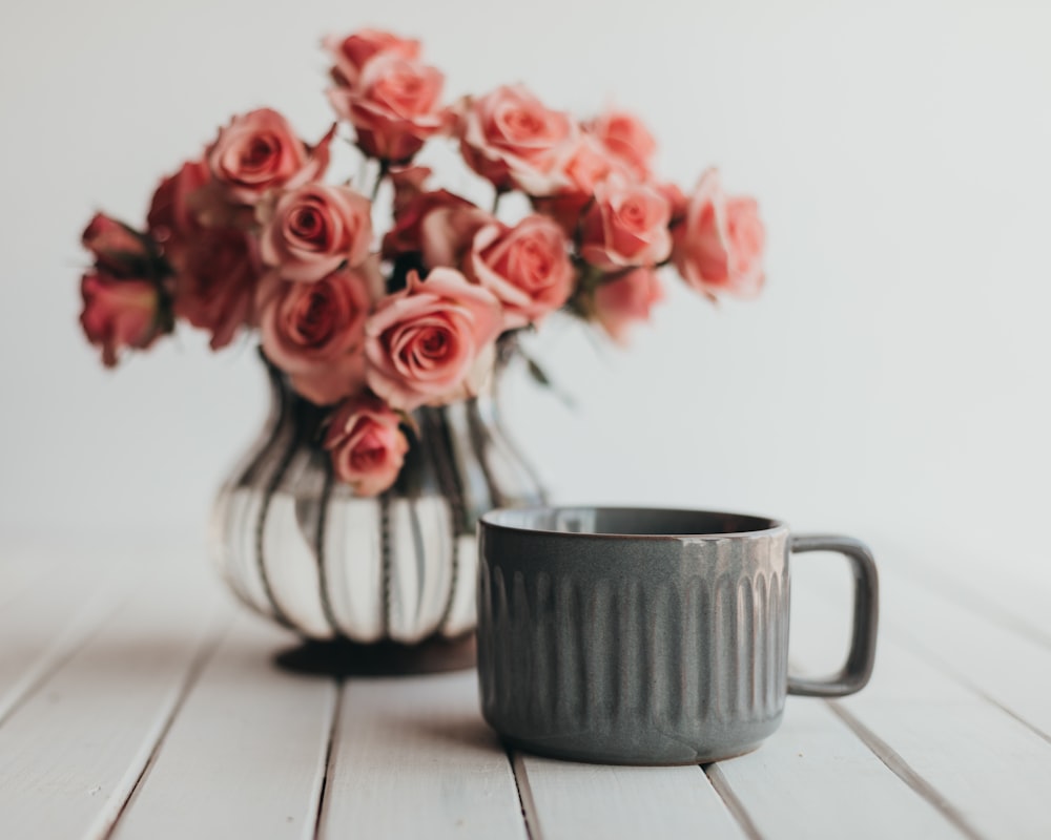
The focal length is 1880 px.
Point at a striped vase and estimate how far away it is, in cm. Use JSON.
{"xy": [365, 539], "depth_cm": 66.0}
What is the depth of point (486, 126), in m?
0.645
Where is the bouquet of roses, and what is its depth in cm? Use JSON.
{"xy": [428, 251], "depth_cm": 64.5}
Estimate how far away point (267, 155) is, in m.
0.649
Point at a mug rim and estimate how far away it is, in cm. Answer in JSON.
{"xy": [627, 509], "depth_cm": 62.8}
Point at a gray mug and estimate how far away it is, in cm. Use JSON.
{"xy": [647, 630], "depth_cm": 55.4}
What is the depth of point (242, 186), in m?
0.644
